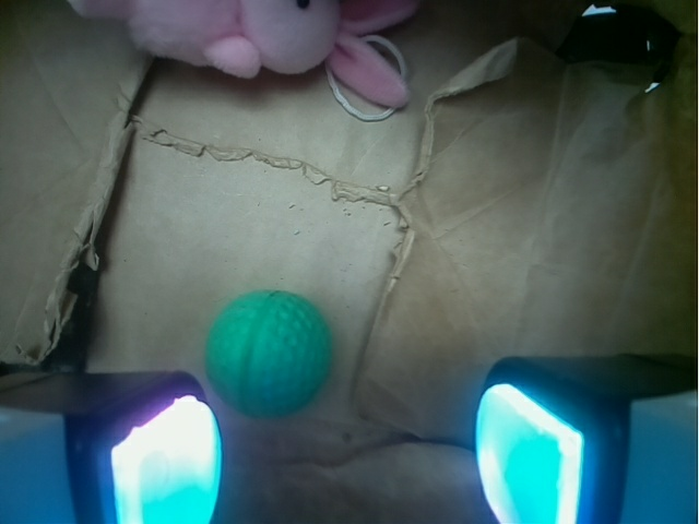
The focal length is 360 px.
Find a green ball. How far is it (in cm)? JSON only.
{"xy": [268, 346], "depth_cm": 10.1}
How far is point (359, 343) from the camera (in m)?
0.14
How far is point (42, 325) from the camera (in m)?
0.11
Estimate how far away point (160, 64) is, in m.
0.13
